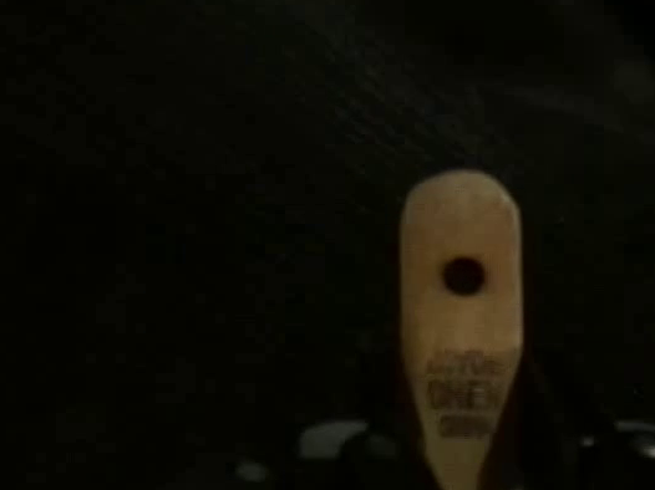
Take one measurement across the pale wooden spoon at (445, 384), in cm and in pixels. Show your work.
Actual span ≈ 1.8 cm
Opposite edges: (406, 384), (514, 384)
Apparent span = 514 - 406 = 108 px
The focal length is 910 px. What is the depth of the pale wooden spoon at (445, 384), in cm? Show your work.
Depth = focal length × actual span / apparent span = 910 × 1.8 / 108 = 15.2 cm
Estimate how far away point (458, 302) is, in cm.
15.2
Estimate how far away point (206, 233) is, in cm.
25.7
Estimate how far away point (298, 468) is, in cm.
12.3
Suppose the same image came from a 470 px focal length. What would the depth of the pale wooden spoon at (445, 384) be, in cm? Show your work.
Depth = focal length × actual span / apparent span = 470 × 1.8 / 108 = 7.8 cm
